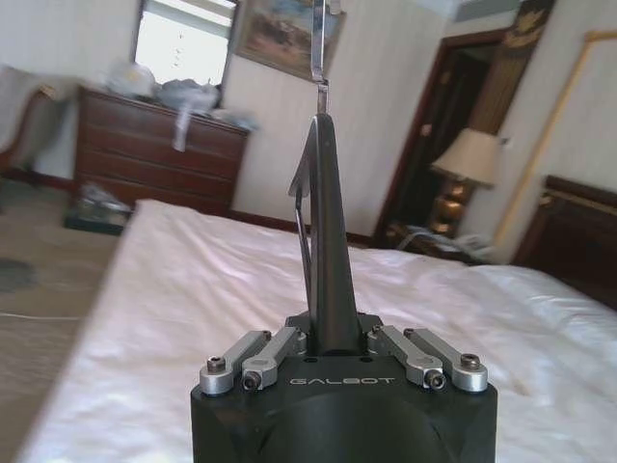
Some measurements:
### Can you tell me which is farther away, the point at x=554, y=294 or the bed near x=194, y=290?
point at x=554, y=294

### Range to the point at x=21, y=16 (m)? Roughly is fine. Just the number.
2.6

### Work out how far the point at x=521, y=380 is from the camera's viewpoint. [m] Roughly is fine. Just the number.
1.0

### Report the depth value at the point at x=201, y=359. [m] Roughly is fine. Just the number.
0.7

### Distance of the point at x=287, y=214 from the lens (m)? Roughly is fine. Just the number.
3.8

### The point at x=506, y=168 is less than 1.9m from camera, true? (Y/N)
N

